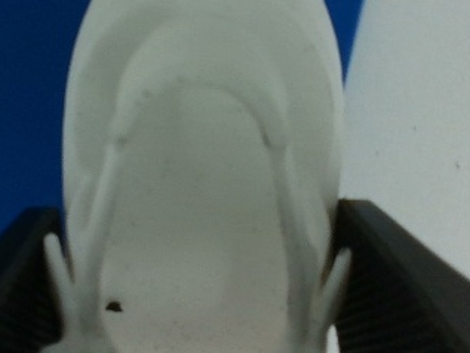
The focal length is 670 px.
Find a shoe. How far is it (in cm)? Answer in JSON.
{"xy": [199, 278], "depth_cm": 11.1}
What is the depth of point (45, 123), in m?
0.16
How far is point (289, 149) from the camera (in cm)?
15.0
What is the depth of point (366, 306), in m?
0.10
